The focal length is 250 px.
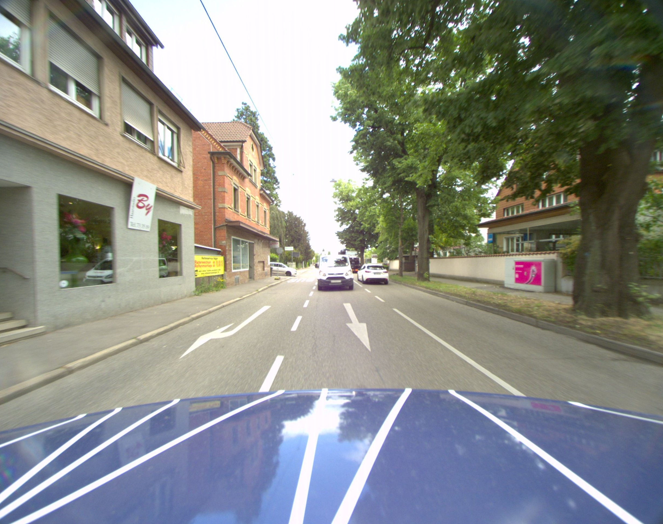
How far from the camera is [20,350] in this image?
4.36 m

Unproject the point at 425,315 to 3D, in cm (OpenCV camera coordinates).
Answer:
(290, 166, 778)

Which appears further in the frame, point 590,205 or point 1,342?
point 590,205

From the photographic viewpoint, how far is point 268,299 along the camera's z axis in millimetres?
11262

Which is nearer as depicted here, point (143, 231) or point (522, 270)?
point (143, 231)

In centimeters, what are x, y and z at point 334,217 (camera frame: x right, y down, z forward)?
(31, -830, 4612)

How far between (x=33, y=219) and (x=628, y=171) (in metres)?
11.6

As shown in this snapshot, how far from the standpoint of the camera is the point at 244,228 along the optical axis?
14682 millimetres

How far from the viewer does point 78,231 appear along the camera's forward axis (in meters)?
5.91

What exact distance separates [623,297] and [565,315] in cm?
117

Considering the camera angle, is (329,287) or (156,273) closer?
(156,273)

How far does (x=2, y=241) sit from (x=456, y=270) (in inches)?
875

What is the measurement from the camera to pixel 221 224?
14023 millimetres

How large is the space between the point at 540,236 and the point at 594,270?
17032mm

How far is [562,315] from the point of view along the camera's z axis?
6352 millimetres

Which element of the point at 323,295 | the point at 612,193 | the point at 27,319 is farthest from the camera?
the point at 323,295

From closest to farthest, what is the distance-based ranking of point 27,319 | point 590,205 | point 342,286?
1. point 27,319
2. point 590,205
3. point 342,286

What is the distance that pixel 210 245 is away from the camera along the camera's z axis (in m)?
14.0

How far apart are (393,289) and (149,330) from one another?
12.4 metres

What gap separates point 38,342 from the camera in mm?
4688

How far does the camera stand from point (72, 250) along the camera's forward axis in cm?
579

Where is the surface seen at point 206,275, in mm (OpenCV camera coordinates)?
(-6203, 642, 11936)

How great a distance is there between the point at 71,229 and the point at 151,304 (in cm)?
316
